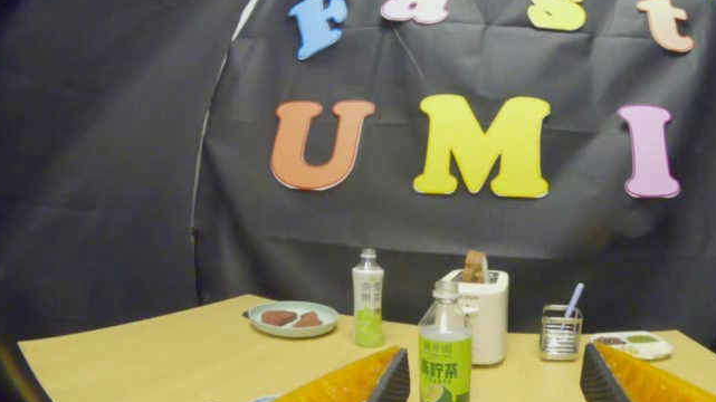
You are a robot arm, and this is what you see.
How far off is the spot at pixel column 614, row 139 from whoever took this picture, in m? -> 0.722 m from the camera.
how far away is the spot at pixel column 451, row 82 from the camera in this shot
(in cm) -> 91.6 cm, roughly.
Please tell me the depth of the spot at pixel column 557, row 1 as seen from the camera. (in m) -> About 0.835 m.
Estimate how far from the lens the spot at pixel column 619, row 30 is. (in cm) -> Estimated at 74.8 cm.
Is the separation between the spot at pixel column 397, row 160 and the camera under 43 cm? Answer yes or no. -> No
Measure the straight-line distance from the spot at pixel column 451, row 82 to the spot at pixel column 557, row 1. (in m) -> Best guess: 0.485 m.
